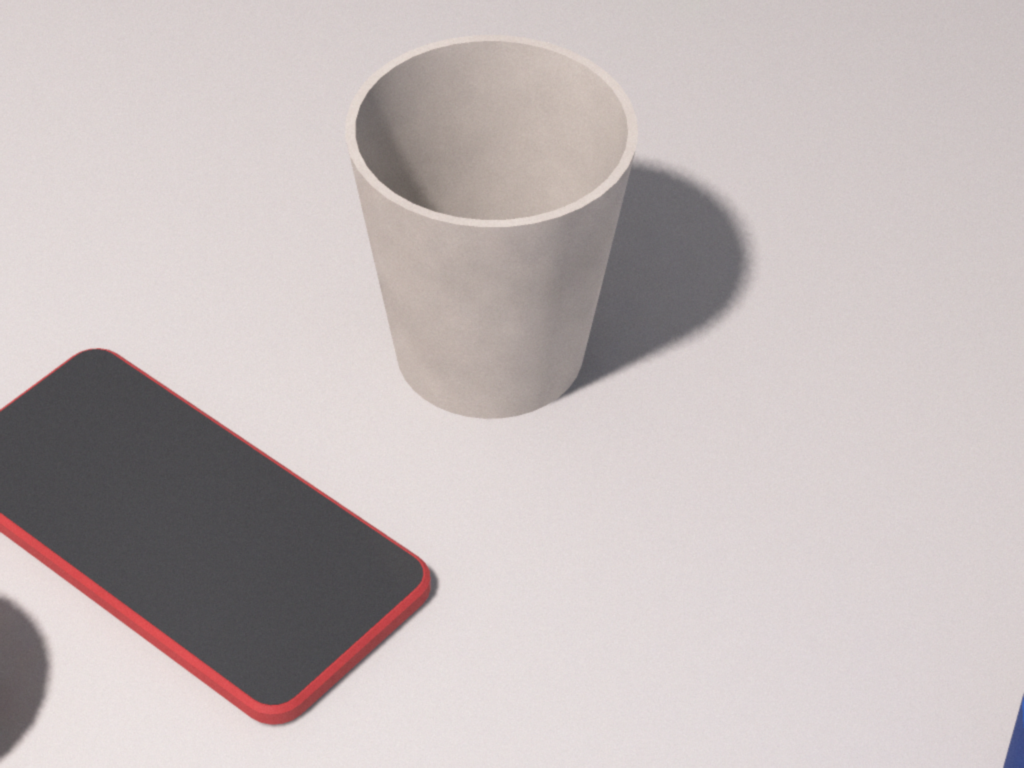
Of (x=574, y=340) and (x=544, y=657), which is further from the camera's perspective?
(x=574, y=340)

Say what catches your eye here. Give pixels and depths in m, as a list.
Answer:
- cup [490, 159]: 0.784 m

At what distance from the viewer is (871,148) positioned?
86.9 centimetres

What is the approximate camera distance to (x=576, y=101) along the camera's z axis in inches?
29.88

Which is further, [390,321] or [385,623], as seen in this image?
[390,321]

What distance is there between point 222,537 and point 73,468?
5.5 cm

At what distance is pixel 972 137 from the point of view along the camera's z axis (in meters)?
0.874

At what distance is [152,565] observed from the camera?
2.377ft

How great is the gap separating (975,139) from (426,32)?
0.206 metres

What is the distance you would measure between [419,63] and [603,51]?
0.165 m

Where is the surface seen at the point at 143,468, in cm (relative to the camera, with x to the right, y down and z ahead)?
(-11.3, 2.6, 75.1)

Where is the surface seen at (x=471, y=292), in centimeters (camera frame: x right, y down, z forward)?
(-1.2, -2.7, 72.5)

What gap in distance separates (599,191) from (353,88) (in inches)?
8.00

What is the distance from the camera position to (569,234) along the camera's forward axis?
71.3 cm

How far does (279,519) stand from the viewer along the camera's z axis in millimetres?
737

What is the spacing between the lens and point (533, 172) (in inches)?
30.88

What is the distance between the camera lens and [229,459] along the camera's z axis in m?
0.754
